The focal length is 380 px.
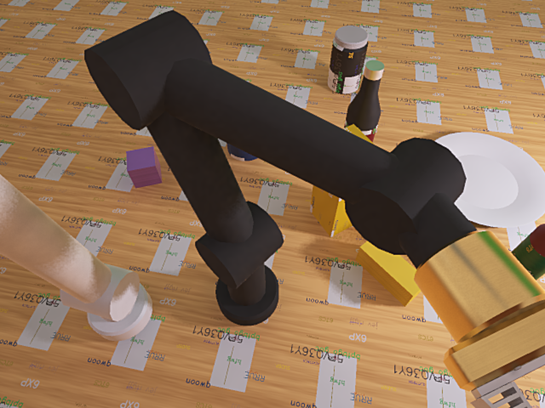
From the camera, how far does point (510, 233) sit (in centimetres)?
69.3

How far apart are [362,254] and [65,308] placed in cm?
49.5

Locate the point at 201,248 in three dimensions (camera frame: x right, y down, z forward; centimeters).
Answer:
(-8.7, 5.5, 46.6)

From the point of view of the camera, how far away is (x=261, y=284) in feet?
1.82

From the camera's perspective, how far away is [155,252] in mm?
679

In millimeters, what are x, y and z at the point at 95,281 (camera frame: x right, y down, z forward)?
(-219, 97, 473)

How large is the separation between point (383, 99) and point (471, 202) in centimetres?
33.2

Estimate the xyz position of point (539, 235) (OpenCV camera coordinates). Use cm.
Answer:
(40.0, 4.7, 56.5)

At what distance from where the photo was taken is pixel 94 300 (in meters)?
0.50

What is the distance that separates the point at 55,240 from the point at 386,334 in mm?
477

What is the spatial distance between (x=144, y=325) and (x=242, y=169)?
355mm

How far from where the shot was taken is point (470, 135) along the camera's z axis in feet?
2.67

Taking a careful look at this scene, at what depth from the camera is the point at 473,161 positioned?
2.589ft

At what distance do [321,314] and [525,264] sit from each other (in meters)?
0.33

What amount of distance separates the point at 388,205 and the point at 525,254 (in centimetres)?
41.7

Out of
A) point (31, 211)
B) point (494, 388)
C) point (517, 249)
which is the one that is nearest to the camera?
point (494, 388)

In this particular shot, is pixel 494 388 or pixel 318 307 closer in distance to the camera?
pixel 494 388

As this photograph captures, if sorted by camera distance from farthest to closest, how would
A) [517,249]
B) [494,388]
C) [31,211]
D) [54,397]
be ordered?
1. [517,249]
2. [54,397]
3. [31,211]
4. [494,388]

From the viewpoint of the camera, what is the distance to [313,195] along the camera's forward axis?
0.68 metres

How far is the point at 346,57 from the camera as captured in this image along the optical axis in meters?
0.84

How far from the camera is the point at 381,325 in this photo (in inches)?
23.56

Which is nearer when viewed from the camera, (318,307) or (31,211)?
(31,211)
